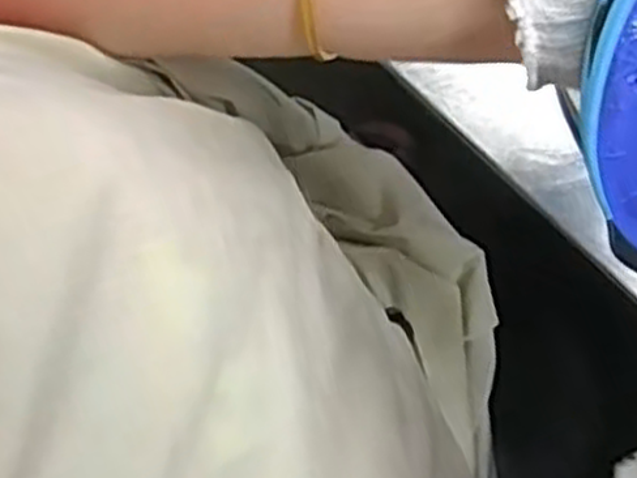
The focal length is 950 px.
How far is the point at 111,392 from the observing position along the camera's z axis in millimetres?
207

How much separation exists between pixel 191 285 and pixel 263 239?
0.138 ft

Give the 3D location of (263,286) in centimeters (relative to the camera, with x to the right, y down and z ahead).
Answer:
(-1.4, 1.2, 26.5)

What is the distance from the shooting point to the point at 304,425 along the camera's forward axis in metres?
0.256

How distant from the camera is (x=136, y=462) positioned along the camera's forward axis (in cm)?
20.7

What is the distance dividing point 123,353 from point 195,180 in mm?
60

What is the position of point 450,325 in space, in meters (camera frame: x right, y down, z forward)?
(0.062, 0.040, 0.447)

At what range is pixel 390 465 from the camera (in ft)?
0.935

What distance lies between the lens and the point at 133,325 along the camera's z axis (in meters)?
0.216

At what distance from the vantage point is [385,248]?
444mm

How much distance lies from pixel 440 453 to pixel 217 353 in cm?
12.0

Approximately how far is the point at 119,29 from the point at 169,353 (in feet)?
0.463

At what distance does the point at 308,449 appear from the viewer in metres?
0.252

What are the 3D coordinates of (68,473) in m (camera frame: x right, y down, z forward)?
(-0.046, 0.043, 0.195)

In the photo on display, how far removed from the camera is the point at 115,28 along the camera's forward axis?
0.321 meters

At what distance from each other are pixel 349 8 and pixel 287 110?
143 mm

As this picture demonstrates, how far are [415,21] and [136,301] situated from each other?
0.130m

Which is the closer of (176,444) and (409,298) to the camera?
(176,444)

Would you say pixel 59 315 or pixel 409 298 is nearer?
pixel 59 315

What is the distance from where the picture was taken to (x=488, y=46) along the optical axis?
0.968 feet
